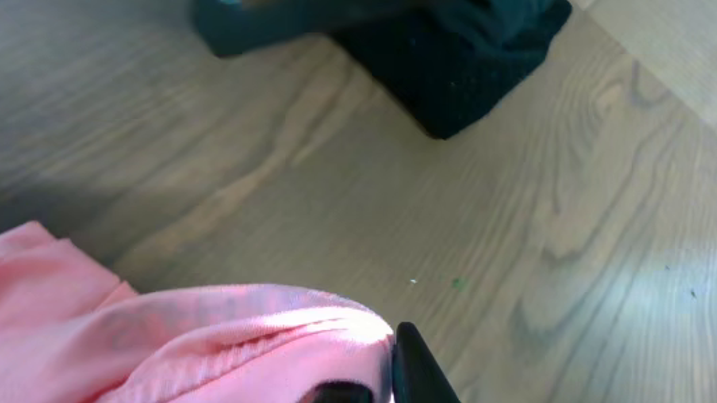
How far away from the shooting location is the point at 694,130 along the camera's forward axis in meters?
0.564

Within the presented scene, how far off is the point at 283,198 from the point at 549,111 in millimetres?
310

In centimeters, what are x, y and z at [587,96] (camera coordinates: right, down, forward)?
(26.6, -12.1, 49.3)

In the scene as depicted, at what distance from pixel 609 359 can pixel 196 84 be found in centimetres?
36.4

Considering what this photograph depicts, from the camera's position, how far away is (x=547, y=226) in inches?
14.52

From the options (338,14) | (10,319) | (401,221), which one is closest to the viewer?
(338,14)

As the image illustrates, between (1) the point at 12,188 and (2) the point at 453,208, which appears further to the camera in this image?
(2) the point at 453,208

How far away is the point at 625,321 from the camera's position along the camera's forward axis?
0.356 meters

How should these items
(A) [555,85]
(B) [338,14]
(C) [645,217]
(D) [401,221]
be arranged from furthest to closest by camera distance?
1. (A) [555,85]
2. (C) [645,217]
3. (D) [401,221]
4. (B) [338,14]

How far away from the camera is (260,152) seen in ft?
0.963

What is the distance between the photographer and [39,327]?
0.185m

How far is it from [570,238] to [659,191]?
17.6 cm

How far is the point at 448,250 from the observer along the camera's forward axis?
0.317 m

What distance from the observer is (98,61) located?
0.910 feet

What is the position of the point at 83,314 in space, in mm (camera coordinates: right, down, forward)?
(-117, 48, 192)

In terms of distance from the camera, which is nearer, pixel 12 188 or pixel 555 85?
pixel 12 188

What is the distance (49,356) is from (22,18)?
21.5 centimetres

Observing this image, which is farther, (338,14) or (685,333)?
(685,333)

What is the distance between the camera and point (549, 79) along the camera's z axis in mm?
476

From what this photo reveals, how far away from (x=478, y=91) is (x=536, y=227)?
0.124m

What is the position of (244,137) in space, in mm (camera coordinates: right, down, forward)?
(-75, -43, 294)

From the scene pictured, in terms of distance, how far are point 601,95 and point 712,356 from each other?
0.964ft

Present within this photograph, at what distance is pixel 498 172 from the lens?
0.375 meters
